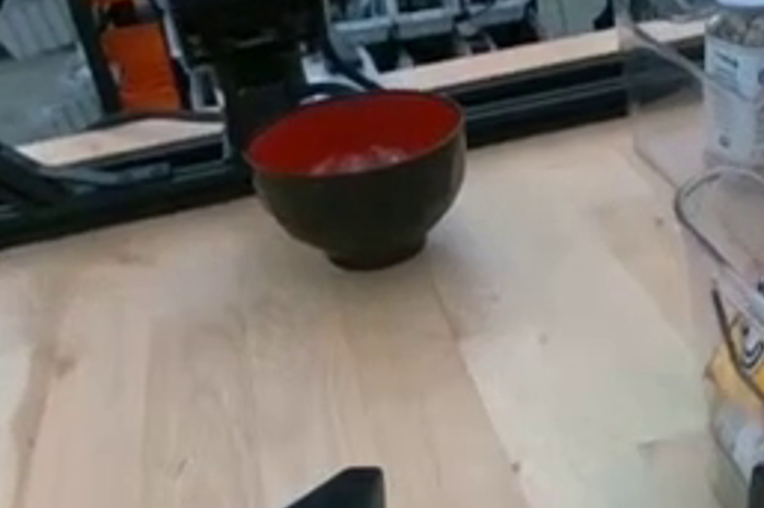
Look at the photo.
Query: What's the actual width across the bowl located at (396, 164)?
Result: 10.2 centimeters
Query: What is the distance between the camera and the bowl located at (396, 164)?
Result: 45.4 centimeters
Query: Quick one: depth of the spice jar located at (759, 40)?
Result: 48.1 centimeters
